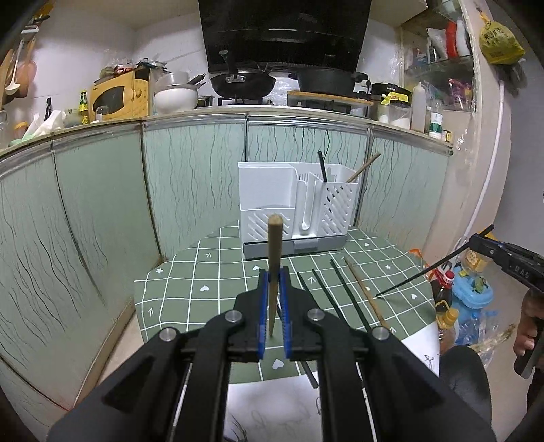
1. How far from the camera would you say the yellow box located at (121,97) is? Report lengths in centimeters. Round it. Digits only.
72
2. At what distance from the camera does the wooden chopstick located at (273,258) appear? Report lengths in centimeters. Round it. Digits only.
11
3. Report the depth value at the white bowl located at (176,97). Report lengths in centimeters. Round it. Digits only.
62
4. Between the white utensil holder located at (295,203) and the black pot located at (324,81), how much farther out is the latter? Report lengths in centimeters. Round it. Digits only.
36
5. How far back from the lens is the small counter located at (190,292)? Report lengths in centimeters. Round it. Digits only.
33
